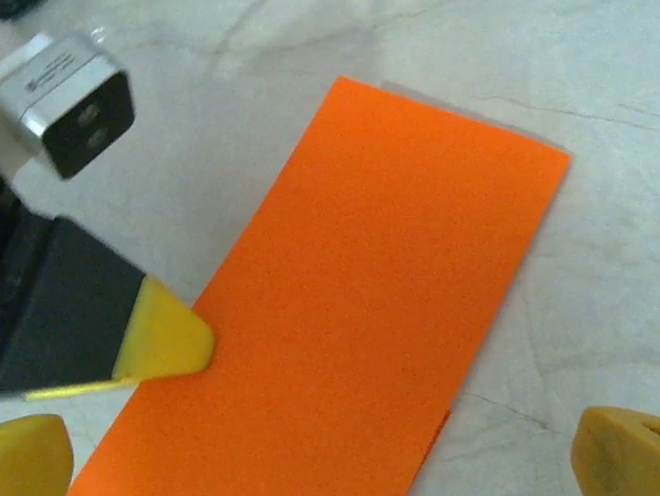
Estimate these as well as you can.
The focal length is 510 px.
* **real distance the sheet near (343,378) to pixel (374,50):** 15.5cm.
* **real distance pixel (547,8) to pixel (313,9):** 11.8cm.
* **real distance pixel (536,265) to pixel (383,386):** 7.0cm.
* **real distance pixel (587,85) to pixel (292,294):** 14.1cm.
